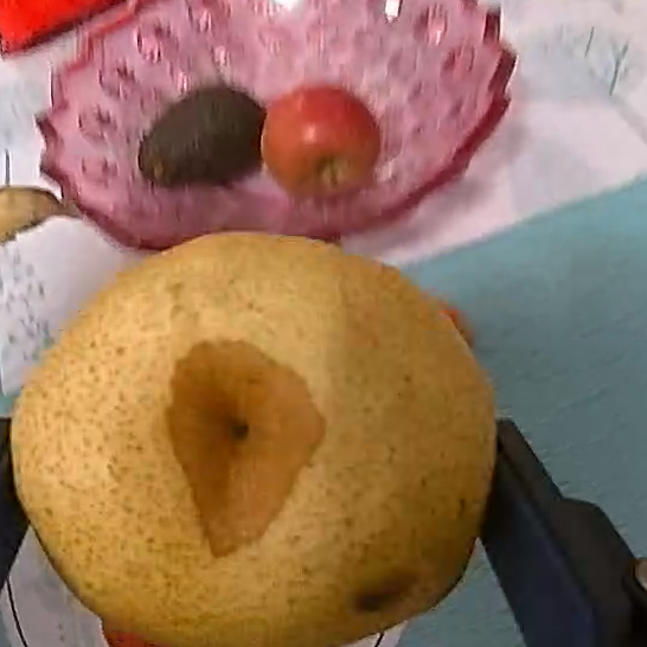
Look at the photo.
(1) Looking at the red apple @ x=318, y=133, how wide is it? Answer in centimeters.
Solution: about 6.4 centimeters
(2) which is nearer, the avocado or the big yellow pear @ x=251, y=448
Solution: the big yellow pear
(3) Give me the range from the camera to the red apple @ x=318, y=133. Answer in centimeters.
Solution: about 37.4 centimeters
